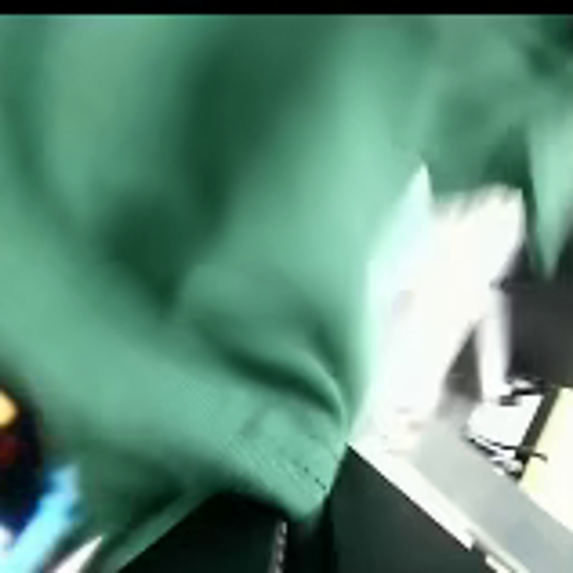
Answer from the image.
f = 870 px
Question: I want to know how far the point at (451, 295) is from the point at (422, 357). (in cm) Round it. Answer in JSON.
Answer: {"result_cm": 4}

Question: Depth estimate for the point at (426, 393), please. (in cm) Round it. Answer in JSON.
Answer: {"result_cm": 48}

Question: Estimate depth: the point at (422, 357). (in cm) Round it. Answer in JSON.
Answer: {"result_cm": 48}

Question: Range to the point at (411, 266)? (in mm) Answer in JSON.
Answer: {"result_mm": 447}

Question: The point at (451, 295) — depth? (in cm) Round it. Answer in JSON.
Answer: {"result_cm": 50}

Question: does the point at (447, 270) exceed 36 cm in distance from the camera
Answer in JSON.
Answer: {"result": true}

